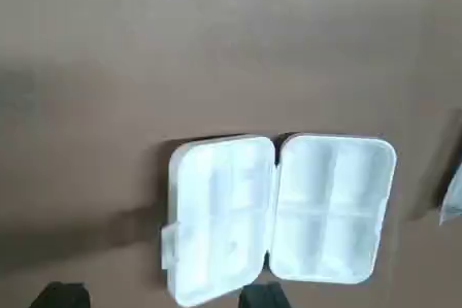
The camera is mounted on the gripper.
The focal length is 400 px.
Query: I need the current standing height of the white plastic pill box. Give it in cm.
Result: 3.2
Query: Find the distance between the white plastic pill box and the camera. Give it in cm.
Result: 28.3
